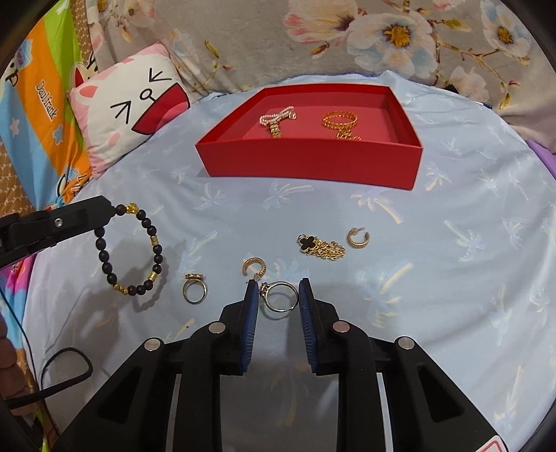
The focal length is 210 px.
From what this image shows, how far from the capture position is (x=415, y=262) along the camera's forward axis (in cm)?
13.7

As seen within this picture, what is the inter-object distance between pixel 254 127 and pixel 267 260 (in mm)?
262

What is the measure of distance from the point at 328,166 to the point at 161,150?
14.22 inches

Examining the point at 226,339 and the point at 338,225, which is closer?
the point at 226,339

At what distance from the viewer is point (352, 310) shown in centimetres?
12.6

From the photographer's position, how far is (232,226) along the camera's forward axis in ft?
0.635

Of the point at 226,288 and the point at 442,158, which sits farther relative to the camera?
the point at 442,158

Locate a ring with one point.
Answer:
(280, 296)

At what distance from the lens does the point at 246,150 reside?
210 mm

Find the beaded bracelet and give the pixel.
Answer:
[130,250]

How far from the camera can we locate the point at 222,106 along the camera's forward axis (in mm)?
418

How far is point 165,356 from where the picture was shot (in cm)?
6.0

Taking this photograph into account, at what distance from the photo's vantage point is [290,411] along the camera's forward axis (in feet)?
0.300

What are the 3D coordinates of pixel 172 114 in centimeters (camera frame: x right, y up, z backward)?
(-29.1, 32.5, -46.9)

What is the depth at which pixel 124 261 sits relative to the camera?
0.191 m

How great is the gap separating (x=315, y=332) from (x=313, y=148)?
0.160 metres

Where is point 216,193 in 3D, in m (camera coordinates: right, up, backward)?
(-0.071, 0.045, -0.232)

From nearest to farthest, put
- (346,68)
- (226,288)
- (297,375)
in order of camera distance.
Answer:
1. (297,375)
2. (226,288)
3. (346,68)

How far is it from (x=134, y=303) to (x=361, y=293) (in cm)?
18.9
